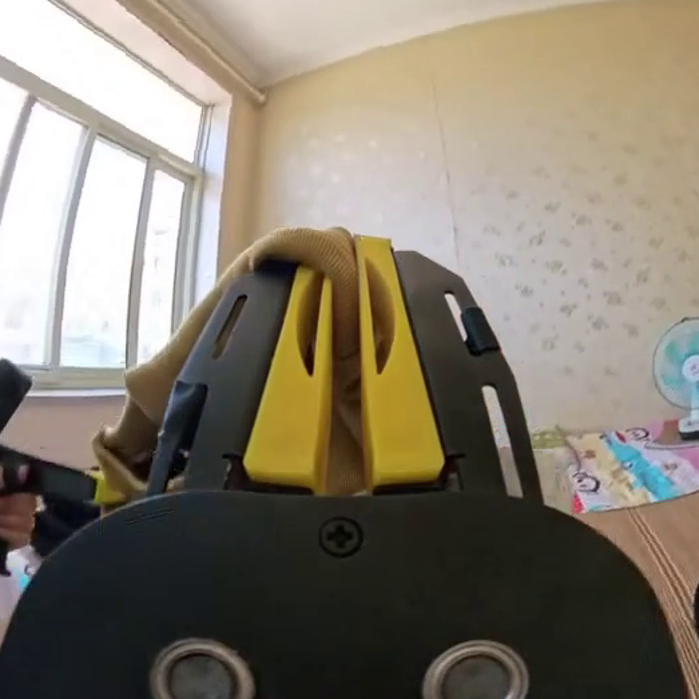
Is pixel (560, 370) less than 120 cm from the camera? Write 1 for yes and 0 for no.
Answer: 0
Tell me how far into the scene pixel (557, 322) sits, measured from the camera. Tell me briefly.
Answer: Depth: 178 cm.
Distance of pixel (19, 265) from the lens? Tell me briefly.
Answer: 135 cm, roughly.
What's the camera's distance to pixel (231, 161)? Answer in a sentence.
Answer: The camera is 242 cm from pixel (231, 161).
How far back from the lens is pixel (254, 15)? Tell me briefly.
Answer: Maybe 188 cm.
Which one is closer up, pixel (659, 269) or pixel (242, 94)? Tell me briefly.
Answer: Looks like pixel (659, 269).
From pixel (231, 161), how far is pixel (19, 265)? Answer in a sentence.
Answer: That's roughly 165 cm.
Let me check the distance from pixel (560, 370) to pixel (242, 94). Answer in a sentence.
Answer: My estimate is 296 cm.
